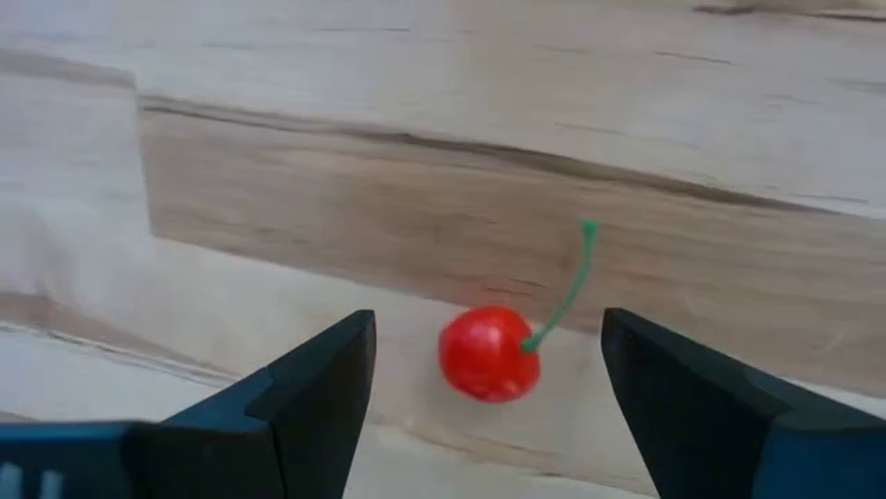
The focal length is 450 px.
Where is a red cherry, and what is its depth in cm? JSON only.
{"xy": [490, 372], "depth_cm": 11.5}
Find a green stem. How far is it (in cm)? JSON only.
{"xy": [589, 228], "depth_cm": 10.5}
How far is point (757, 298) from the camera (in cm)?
10.3
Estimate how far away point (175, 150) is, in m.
0.12
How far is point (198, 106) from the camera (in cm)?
11.4
